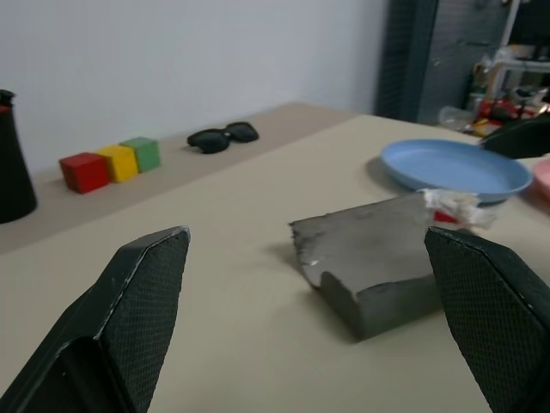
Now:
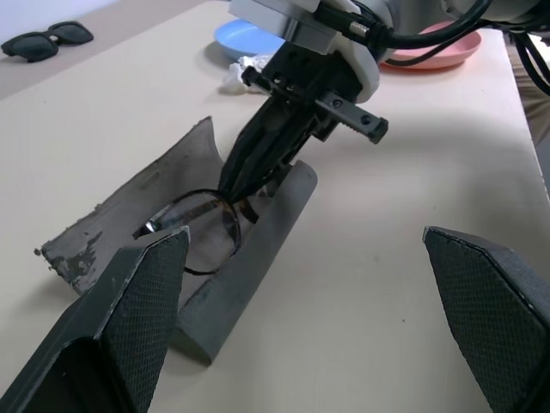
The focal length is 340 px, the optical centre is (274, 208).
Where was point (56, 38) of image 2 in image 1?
[229, 134]
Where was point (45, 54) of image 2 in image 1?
[218, 148]
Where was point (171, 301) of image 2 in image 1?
on the gripper
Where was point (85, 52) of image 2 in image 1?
[251, 149]
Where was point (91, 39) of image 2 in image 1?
[256, 138]
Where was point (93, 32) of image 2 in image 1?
[259, 132]
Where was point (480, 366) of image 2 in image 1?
on the gripper
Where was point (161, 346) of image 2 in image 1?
on the gripper
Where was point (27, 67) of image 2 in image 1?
[204, 157]
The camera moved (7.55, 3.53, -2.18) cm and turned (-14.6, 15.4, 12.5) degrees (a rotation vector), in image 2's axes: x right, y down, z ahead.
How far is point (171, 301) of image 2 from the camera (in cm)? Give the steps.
In image 1: it moves with the camera, so can't triangulate
Depth ≈ 8.6 cm
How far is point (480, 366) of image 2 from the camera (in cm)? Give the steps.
In image 1: it moves with the camera, so can't triangulate
Depth ≈ 7.4 cm
